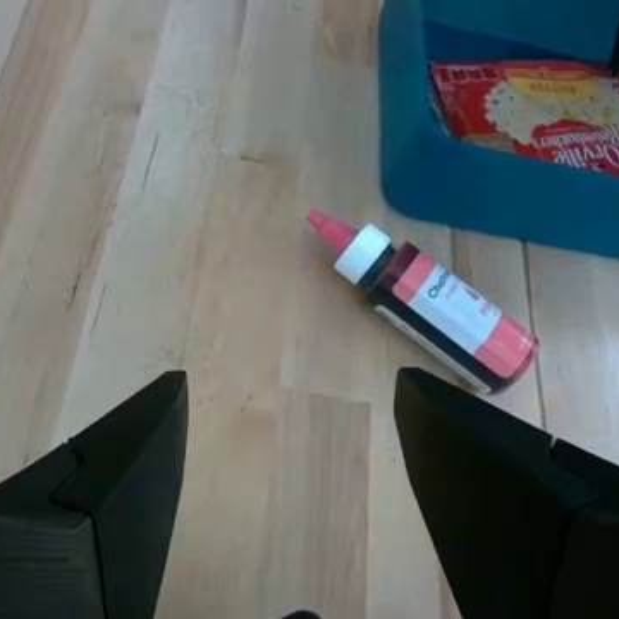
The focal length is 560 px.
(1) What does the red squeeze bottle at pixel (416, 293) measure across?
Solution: 33 mm
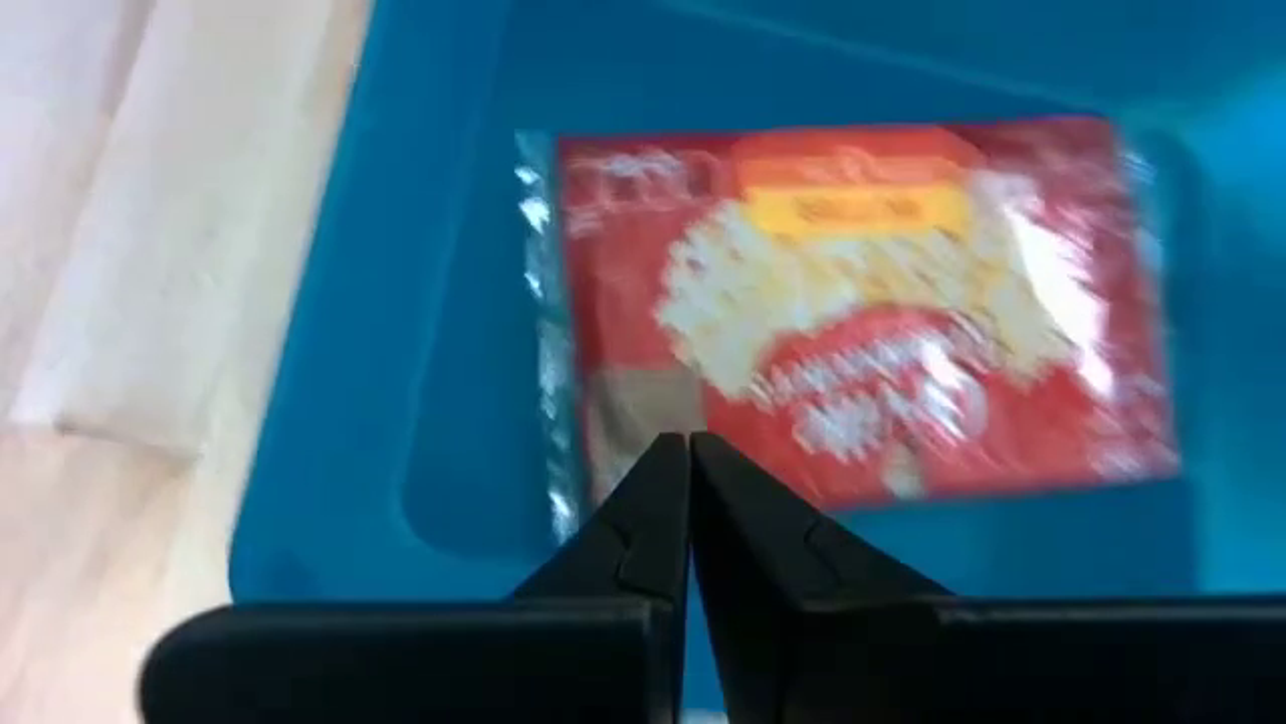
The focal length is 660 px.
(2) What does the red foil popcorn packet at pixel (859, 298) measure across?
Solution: 100 mm
